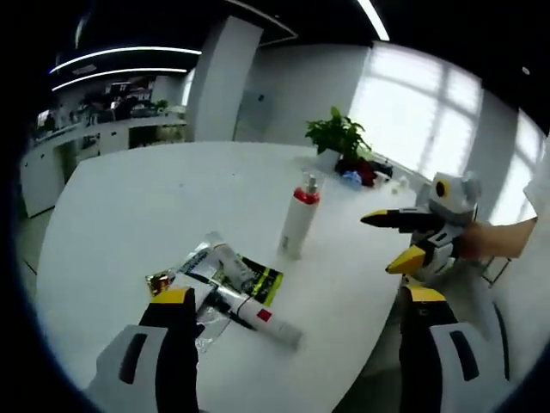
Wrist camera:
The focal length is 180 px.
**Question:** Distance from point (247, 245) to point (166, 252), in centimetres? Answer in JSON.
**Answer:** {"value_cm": 15.7}

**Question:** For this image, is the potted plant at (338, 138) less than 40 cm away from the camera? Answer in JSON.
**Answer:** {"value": false}

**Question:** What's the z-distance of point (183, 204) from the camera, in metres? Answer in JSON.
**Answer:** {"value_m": 0.390}

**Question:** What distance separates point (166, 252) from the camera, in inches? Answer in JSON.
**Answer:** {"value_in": 10.1}

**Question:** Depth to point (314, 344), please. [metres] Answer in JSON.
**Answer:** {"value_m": 0.199}

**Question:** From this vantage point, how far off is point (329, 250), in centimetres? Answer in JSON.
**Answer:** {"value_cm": 39.4}

